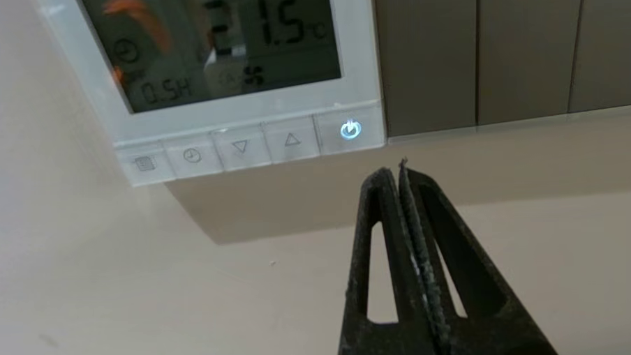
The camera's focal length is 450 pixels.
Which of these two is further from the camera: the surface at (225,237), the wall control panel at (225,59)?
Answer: the surface at (225,237)
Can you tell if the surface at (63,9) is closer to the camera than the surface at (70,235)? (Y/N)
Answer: Y
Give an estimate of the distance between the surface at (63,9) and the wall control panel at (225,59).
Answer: 3.9 centimetres
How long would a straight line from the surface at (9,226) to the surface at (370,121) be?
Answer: 14.0 centimetres
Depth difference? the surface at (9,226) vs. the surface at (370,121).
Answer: 4.1 centimetres
